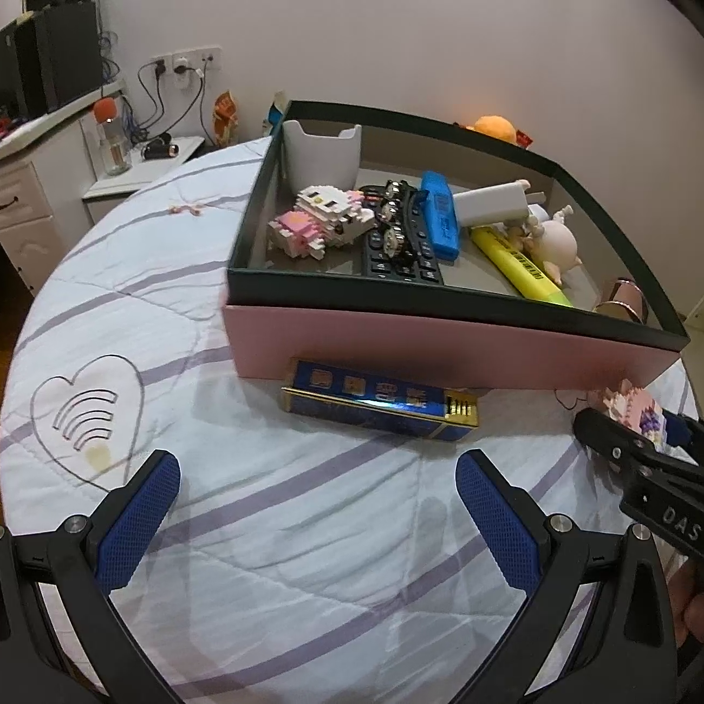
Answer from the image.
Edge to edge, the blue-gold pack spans 2.1 cm.
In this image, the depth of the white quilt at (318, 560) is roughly 10.2 cm.
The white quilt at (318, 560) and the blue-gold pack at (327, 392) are 6.2 cm apart.
